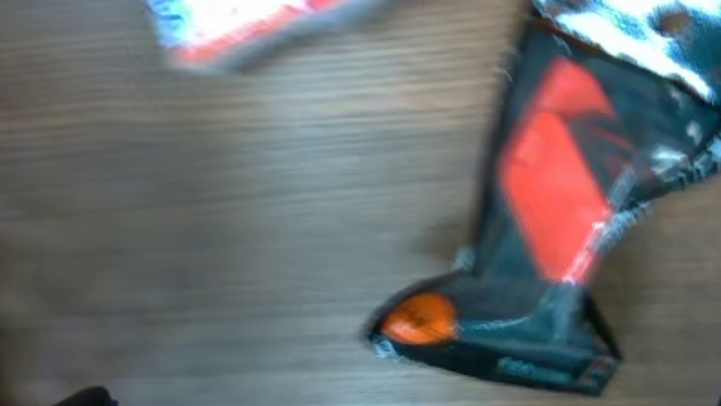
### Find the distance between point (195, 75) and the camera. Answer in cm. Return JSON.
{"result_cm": 21.3}

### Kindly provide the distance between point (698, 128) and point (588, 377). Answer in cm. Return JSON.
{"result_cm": 7.9}

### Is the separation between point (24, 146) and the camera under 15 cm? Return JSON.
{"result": false}

